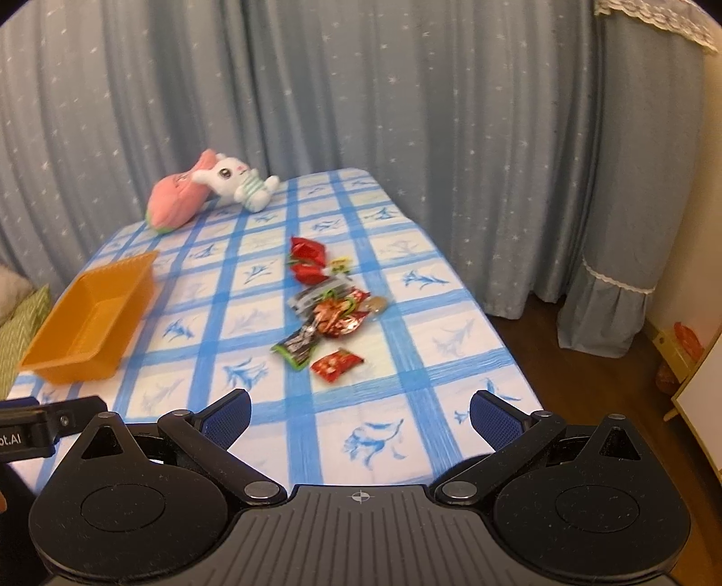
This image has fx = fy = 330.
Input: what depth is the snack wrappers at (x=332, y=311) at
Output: The snack wrappers at (x=332, y=311) lies at roughly 39.1 centimeters from the camera.
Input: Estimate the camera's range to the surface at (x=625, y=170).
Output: The surface at (x=625, y=170) has a depth from the camera of 76.2 centimeters.
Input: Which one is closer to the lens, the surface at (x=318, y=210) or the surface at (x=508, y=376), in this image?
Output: Weighing the surface at (x=318, y=210) against the surface at (x=508, y=376) for camera distance, the nearer is the surface at (x=508, y=376).
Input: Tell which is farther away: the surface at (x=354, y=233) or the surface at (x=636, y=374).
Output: Depth comparison of the surface at (x=354, y=233) and the surface at (x=636, y=374): the farther is the surface at (x=636, y=374).
